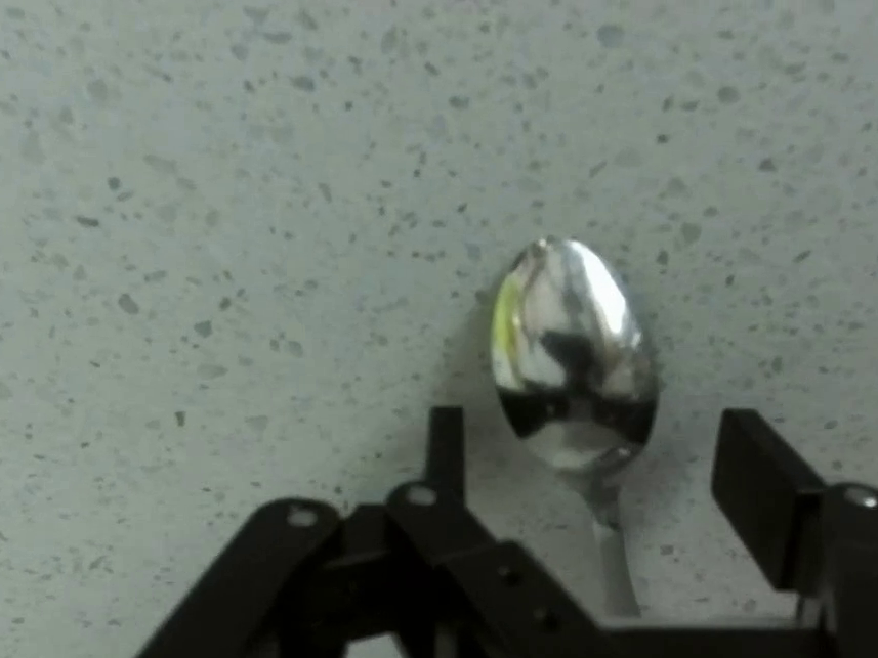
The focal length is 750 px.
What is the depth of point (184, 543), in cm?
18.1
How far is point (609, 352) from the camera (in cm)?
15.5
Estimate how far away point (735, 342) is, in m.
0.164
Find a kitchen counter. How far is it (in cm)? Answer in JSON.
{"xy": [98, 152], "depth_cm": 14.5}
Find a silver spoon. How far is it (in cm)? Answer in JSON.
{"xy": [575, 356], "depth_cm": 15.5}
